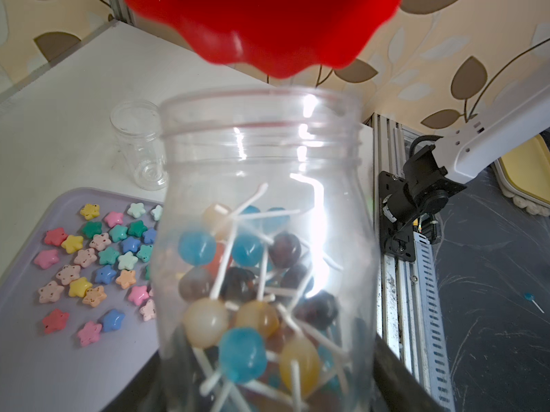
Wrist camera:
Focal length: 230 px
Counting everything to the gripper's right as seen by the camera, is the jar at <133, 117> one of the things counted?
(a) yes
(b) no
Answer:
(b) no
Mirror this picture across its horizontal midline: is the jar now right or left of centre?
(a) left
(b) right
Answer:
(a) left
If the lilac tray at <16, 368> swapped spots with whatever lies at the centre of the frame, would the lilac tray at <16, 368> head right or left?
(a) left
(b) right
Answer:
(b) right
